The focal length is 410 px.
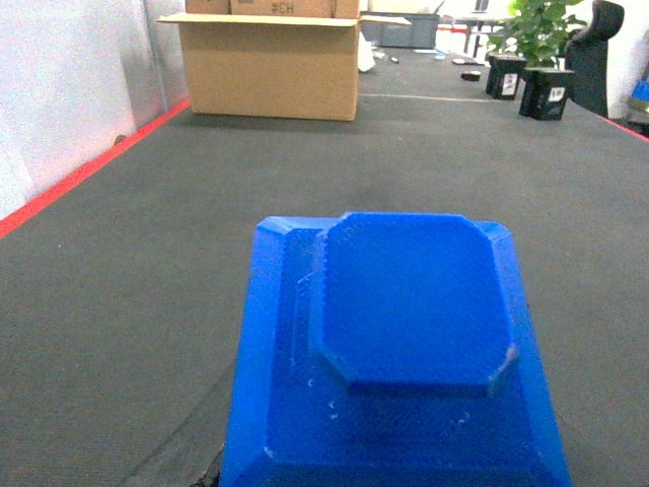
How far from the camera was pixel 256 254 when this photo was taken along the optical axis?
0.231 feet

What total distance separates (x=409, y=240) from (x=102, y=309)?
0.476 m

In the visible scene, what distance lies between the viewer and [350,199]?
715 millimetres

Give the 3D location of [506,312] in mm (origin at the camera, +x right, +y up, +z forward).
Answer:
(27, -9, 63)

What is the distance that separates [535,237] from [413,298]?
2.066ft

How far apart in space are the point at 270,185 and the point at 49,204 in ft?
1.198

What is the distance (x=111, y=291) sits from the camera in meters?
0.482

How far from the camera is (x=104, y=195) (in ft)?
2.312

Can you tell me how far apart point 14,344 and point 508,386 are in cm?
49.5

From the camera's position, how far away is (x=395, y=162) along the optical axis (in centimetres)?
87.9

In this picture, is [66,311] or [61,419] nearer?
[61,419]

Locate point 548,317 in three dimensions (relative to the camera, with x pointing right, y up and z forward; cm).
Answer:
(24.2, -7.1, 46.3)

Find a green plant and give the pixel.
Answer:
(539,30)

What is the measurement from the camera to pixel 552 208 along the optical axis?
0.713 m

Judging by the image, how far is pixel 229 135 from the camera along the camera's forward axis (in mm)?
1006

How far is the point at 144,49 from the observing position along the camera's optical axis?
1.059 m

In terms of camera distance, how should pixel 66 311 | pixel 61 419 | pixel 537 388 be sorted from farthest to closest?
pixel 66 311 → pixel 61 419 → pixel 537 388

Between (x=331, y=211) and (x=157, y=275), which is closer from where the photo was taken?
(x=157, y=275)
